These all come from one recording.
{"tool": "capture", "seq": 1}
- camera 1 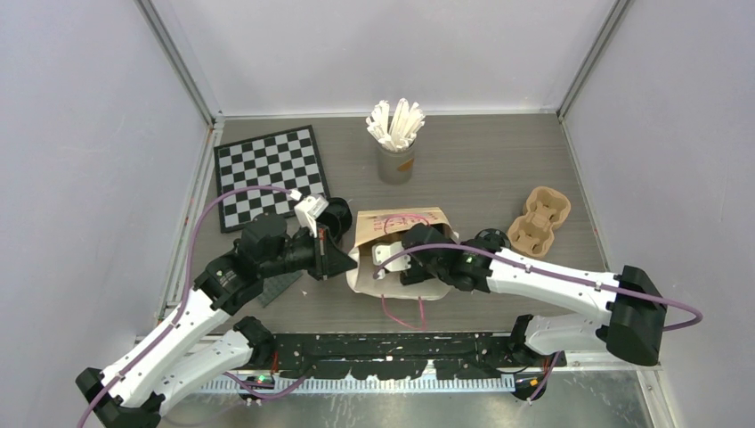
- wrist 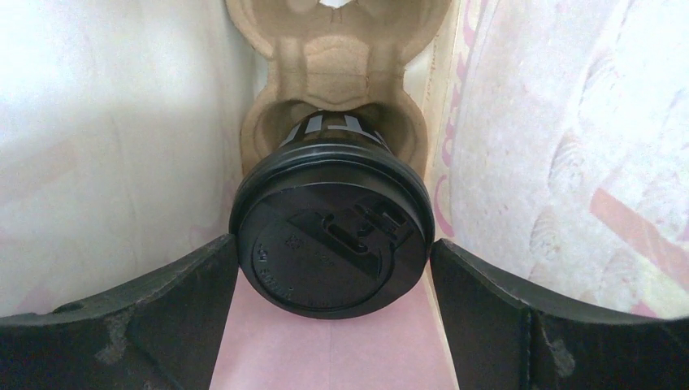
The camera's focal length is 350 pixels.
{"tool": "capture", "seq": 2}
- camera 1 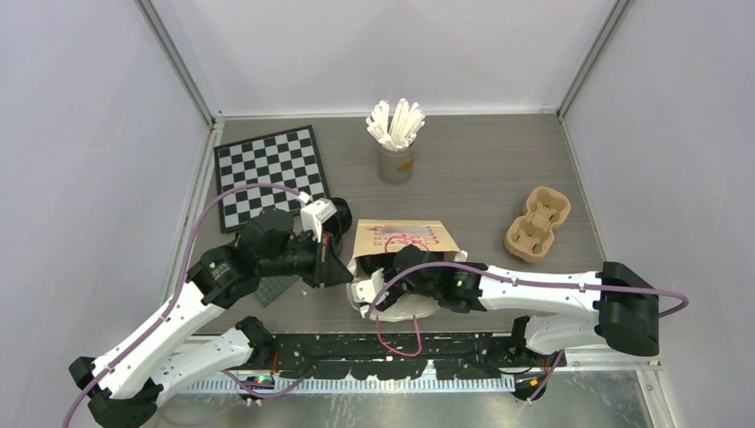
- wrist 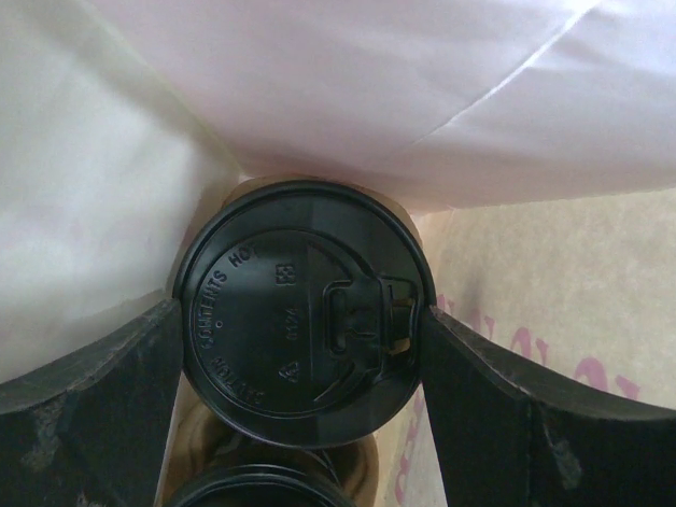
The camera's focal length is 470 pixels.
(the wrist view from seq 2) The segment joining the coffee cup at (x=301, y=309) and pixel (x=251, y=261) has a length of 2.2 centimeters.
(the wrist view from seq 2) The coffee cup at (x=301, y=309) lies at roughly 14.3 centimeters from the camera.
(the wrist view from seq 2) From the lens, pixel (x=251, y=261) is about 14.2 centimeters away.
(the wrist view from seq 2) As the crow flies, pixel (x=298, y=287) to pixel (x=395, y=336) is 3.3 centimeters.
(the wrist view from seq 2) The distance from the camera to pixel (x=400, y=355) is 14.2 centimeters.
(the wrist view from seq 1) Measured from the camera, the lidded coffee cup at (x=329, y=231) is 13.3 centimeters away.
